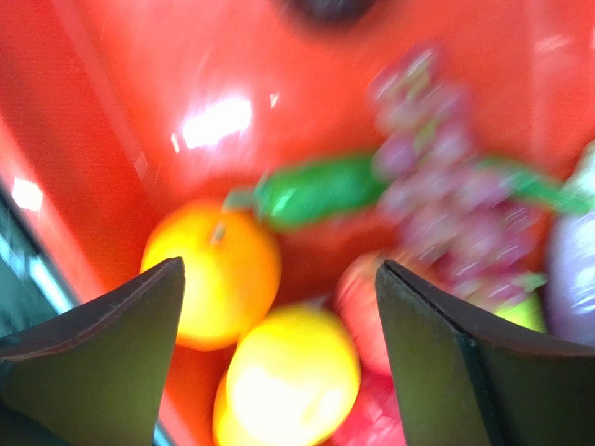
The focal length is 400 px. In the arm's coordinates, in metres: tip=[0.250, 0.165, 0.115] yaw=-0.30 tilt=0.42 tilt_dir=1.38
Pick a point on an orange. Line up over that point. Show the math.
Orange: at (219, 239)
Spot straight below the gripper: (283, 213)
Gap right in the picture ≈ -0.031 m
Gap up in the picture ≈ -0.012 m
Picture right, in the arm's axes = (cos(yaw), sin(yaw)) = (cos(-0.30), sin(-0.30)) = (0.955, -0.296)
Picture up, in the arm's axes = (-sin(yaw), cos(yaw)) = (0.296, 0.955)
Move = gap right · picture right + gap up · picture up = -0.031 · (0.955, -0.296) + (-0.012) · (0.296, 0.955) = (-0.033, -0.002) m
Goal = tip + move = (0.250, 0.165) + (-0.033, -0.002) = (0.217, 0.163) m
Length of the move = √((-0.033)² + (-0.002)²) = 0.033 m
Lined up before the move (within 0.02 m)? 0.033 ≥ 0.02, so no
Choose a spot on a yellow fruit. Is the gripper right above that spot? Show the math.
Yellow fruit: at (293, 375)
Spot straight below the gripper: (283, 213)
Gap right in the picture ≈ 0.005 m
Gap up in the picture ≈ -0.068 m
Picture right, in the arm's axes = (cos(yaw), sin(yaw)) = (cos(-0.30), sin(-0.30)) = (0.955, -0.296)
Picture up, in the arm's axes = (-sin(yaw), cos(yaw)) = (0.296, 0.955)
Move = gap right · picture right + gap up · picture up = 0.005 · (0.955, -0.296) + (-0.068) · (0.296, 0.955) = (-0.015, -0.066) m
Goal = tip + move = (0.250, 0.165) + (-0.015, -0.066) = (0.235, 0.099) m
Length of the move = √((-0.015)² + (-0.066)²) = 0.068 m
Lined up (within 0.02 m)? 0.068 ≥ 0.02, so no
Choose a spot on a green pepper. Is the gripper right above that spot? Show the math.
Green pepper: at (321, 189)
Spot straight below the gripper: (283, 213)
Gap right in the picture ≈ 0.018 m
Gap up in the picture ≈ 0.011 m
Picture right, in the arm's axes = (cos(yaw), sin(yaw)) = (cos(-0.30), sin(-0.30)) = (0.955, -0.296)
Picture up, in the arm's axes = (-sin(yaw), cos(yaw)) = (0.296, 0.955)
Move = gap right · picture right + gap up · picture up = 0.018 · (0.955, -0.296) + 0.011 · (0.296, 0.955) = (0.020, 0.005) m
Goal = tip + move = (0.250, 0.165) + (0.020, 0.005) = (0.270, 0.170) m
Length of the move = √(0.020² + 0.005²) = 0.021 m
Lined up (within 0.02 m)? 0.021 ≥ 0.02, so no
